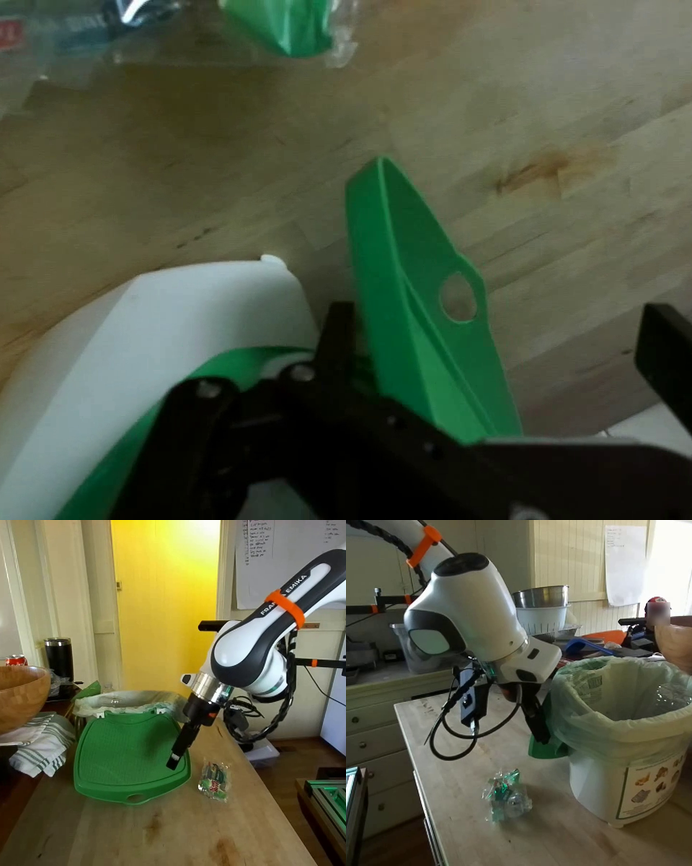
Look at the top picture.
Q1. So how far away from us is the spot at pixel (246, 215) in this picture? Reply in plain English.
A1. 9.4 in.

Q2. What is the depth separation between the spot at pixel (127, 46) and the spot at pixel (78, 249), the farther of the two? Reply in plain English.
A2. 2.5 in farther.

Q3. What's the range from the camera to the spot at pixel (118, 175)? Reply in plain English.
A3. 8.4 in.

Q4. Out of the spot at pixel (662, 415) and the spot at pixel (30, 213), which is closer in? Reply in plain English.
A4. The spot at pixel (30, 213), I think.

Q5. How far into the scene is the spot at pixel (307, 137), counting from the camera? Reply in plain English.
A5. 8.7 in.

Q6. Distance of the spot at pixel (78, 249) relative to the spot at pixel (30, 213)? Reply in plain English.
A6. Estimated: 0.9 in.

Q7. Tell me how far it is between the spot at pixel (127, 46) and the spot at pixel (246, 215). Reply in plain English.
A7. About 3.4 in, straight-line.

